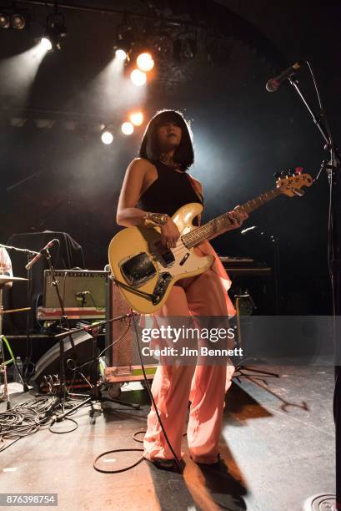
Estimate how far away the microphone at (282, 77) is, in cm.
198.0
